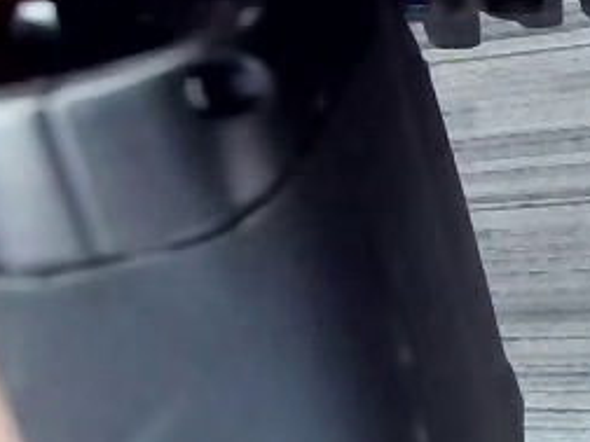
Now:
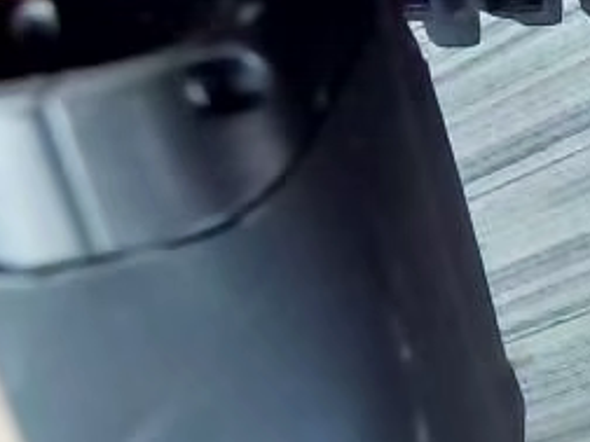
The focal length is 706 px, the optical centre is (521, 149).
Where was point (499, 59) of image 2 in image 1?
out of view
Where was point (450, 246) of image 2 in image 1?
on the gripper
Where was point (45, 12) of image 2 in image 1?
on the gripper
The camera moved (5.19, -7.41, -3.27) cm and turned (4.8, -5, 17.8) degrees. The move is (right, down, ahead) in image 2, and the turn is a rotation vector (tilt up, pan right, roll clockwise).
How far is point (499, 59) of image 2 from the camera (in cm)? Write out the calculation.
Match in image 1: out of view, so can't triangulate
Depth ≈ 70.8 cm
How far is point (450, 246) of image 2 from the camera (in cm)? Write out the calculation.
Match in image 1: it moves with the camera, so can't triangulate
Depth ≈ 8.0 cm
